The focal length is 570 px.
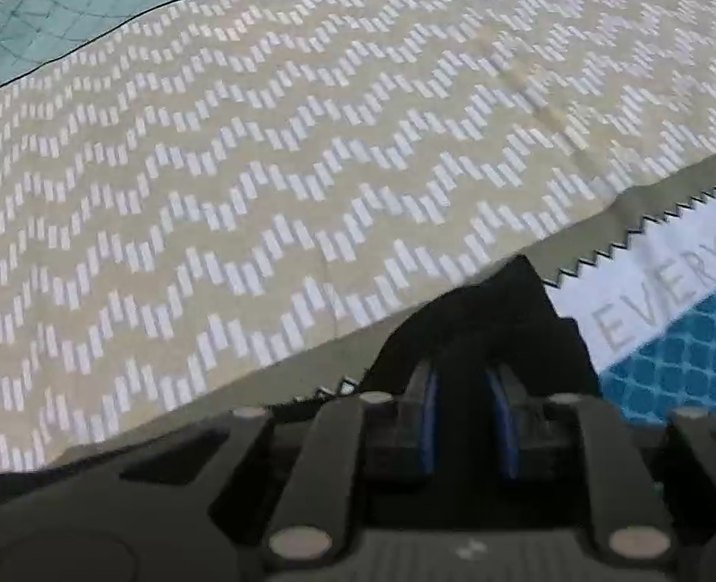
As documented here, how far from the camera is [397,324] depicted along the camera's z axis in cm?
19.2

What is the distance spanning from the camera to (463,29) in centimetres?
27.3

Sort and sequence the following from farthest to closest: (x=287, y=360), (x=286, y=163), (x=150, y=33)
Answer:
(x=150, y=33) > (x=286, y=163) > (x=287, y=360)

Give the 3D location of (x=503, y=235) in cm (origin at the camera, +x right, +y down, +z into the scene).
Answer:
(5.3, -2.0, 20.5)

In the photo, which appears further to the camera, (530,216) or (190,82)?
(190,82)

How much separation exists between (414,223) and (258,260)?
60 mm

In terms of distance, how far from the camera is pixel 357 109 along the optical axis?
9.71 inches

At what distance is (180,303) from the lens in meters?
0.20

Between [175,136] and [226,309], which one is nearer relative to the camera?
[226,309]

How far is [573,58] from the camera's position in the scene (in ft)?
0.84

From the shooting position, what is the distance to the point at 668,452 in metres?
0.08

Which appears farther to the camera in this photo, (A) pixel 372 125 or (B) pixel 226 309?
(A) pixel 372 125

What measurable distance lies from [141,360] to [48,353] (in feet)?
0.14

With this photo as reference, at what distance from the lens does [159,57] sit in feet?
0.91

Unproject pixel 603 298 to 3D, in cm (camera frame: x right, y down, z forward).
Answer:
(8.5, 0.4, 18.7)

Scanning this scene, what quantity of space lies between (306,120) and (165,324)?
0.358 ft

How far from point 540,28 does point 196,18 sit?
0.20 meters

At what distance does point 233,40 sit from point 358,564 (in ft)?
0.93

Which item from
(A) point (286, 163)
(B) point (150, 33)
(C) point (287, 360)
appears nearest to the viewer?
(C) point (287, 360)

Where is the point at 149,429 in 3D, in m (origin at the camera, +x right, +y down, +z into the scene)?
(-0.070, 0.046, 0.178)

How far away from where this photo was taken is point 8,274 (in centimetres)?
22.0

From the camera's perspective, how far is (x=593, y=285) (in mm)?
190

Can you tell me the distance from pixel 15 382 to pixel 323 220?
13.9 cm
